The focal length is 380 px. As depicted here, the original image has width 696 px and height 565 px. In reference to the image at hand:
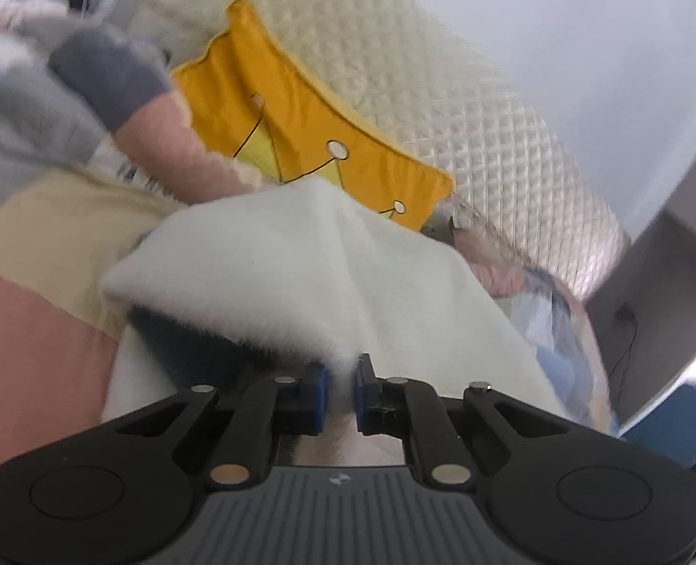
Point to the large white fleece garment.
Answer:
(292, 270)

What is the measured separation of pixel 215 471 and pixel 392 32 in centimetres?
90.3

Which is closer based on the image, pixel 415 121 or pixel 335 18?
pixel 335 18

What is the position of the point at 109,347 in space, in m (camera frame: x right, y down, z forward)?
(-0.164, 0.045, 0.218)

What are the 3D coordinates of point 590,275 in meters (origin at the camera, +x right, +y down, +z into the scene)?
(0.889, -0.022, 1.170)

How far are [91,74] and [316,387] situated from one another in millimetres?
398

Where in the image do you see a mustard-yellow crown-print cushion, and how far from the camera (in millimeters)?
(292, 110), 629 millimeters

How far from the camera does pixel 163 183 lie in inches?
13.66

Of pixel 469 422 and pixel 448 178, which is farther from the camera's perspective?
pixel 448 178

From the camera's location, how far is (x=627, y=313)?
1402 mm

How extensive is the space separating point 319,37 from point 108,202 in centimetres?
63.4

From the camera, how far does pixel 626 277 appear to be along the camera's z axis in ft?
4.168

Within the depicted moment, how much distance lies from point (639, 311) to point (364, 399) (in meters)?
1.916

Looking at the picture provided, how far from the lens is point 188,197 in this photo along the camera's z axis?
1.223 ft

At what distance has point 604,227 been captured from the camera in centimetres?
108.5

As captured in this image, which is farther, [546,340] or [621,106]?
[621,106]

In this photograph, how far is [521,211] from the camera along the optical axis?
3.282 ft

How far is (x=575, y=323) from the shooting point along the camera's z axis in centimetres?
87.0

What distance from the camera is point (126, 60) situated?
299mm
